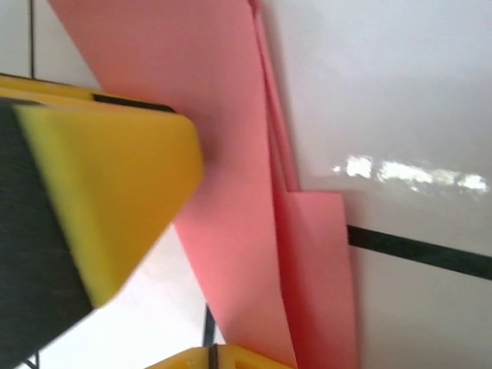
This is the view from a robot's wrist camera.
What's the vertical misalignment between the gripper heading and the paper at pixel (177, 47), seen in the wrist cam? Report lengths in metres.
up by 0.07m
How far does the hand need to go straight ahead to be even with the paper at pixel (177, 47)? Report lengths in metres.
0.04m
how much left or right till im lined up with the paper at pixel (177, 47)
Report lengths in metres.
left by 0.01m
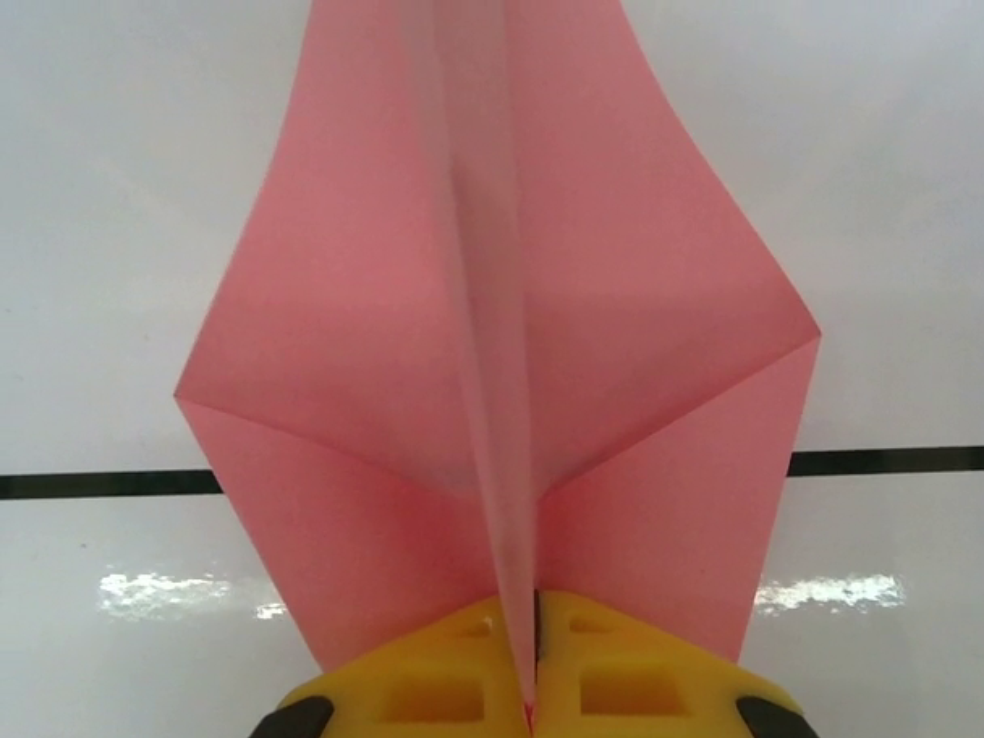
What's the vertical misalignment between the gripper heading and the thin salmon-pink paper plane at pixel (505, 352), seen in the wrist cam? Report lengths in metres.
up by 0.03m
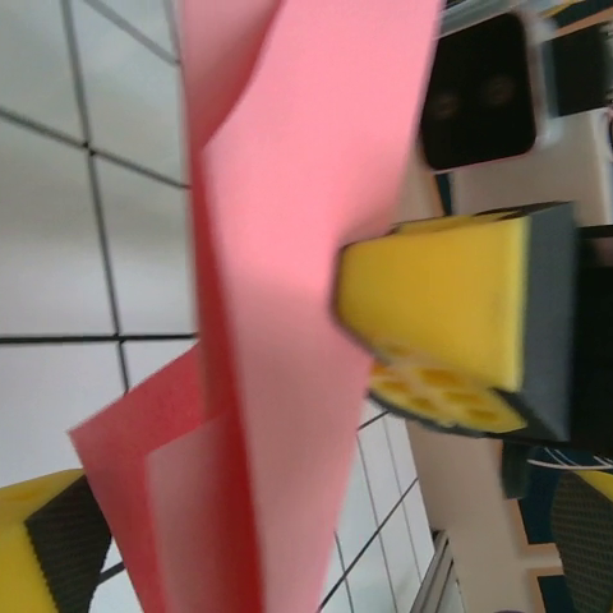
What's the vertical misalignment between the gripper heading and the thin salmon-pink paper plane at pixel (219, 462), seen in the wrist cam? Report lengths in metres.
up by 0.02m
